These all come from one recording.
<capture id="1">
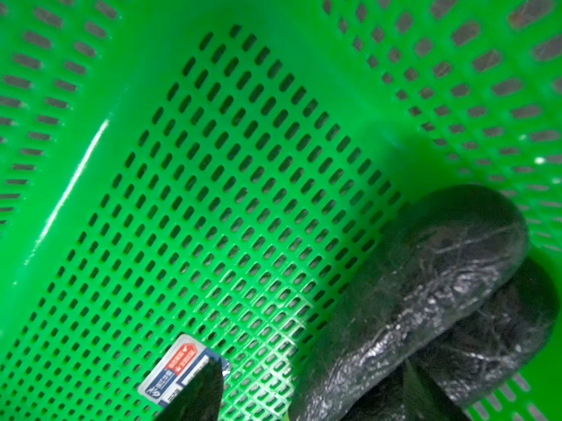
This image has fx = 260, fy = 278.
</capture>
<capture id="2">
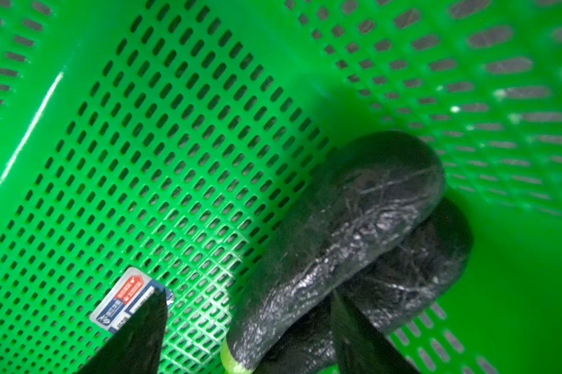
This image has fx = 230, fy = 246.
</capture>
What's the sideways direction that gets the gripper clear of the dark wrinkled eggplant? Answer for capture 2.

left

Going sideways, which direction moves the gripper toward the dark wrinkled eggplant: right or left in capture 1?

right

